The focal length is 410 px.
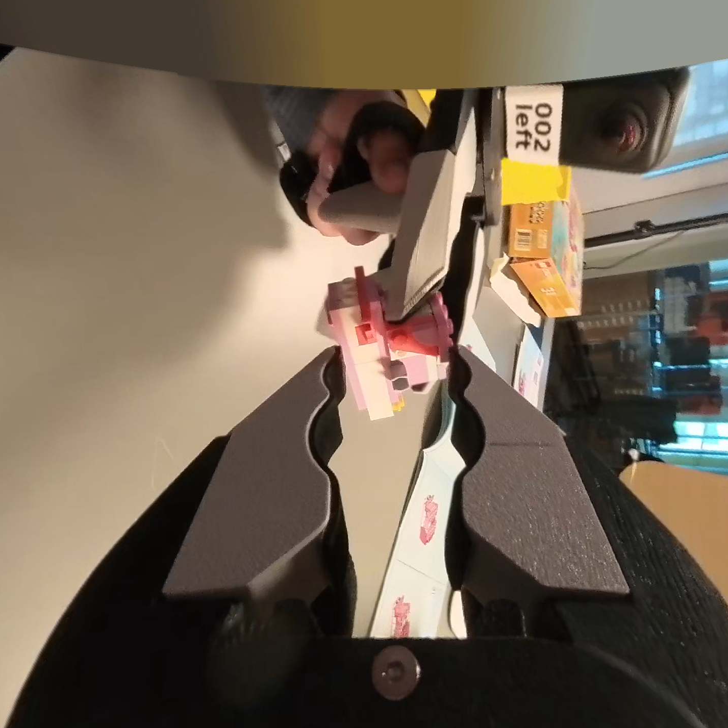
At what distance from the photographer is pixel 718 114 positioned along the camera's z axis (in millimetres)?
2682

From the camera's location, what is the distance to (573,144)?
0.20 m

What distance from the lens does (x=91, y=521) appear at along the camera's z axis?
0.585 feet

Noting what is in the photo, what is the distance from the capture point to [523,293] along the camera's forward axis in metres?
0.68

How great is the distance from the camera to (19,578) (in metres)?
0.16

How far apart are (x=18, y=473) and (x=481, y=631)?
179 millimetres

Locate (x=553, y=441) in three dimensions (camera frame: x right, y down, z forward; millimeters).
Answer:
(43, 17, 88)

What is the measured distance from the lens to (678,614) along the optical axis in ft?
0.18

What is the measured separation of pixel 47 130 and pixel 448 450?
1.242 ft

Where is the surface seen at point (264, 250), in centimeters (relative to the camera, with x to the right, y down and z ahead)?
(-5.8, -6.7, 25.7)

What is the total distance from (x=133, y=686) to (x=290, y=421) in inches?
2.19

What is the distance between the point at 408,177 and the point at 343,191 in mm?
30

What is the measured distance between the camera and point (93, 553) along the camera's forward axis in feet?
0.58

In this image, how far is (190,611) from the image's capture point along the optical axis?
0.06m

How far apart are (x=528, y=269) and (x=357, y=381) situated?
55.0cm

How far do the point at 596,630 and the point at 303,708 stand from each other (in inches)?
1.59

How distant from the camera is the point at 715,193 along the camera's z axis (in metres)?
2.94

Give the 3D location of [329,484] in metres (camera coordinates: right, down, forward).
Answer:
(-0.006, 0.024, 0.081)
